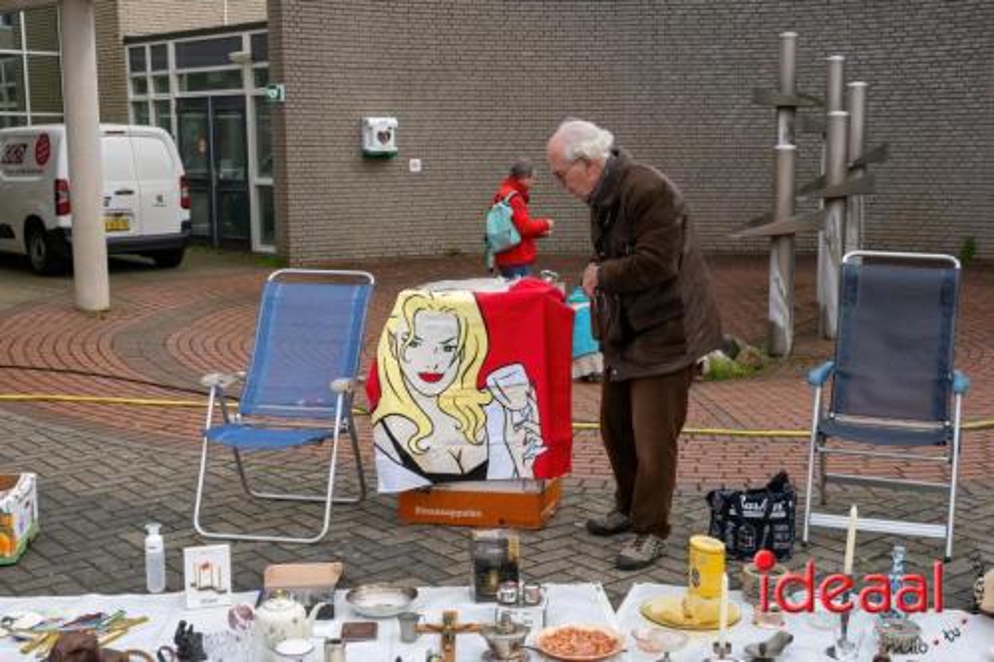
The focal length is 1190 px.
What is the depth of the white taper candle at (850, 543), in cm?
395.9
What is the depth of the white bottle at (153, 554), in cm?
450.6
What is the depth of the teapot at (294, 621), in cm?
385.9
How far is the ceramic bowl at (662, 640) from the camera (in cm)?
400.4
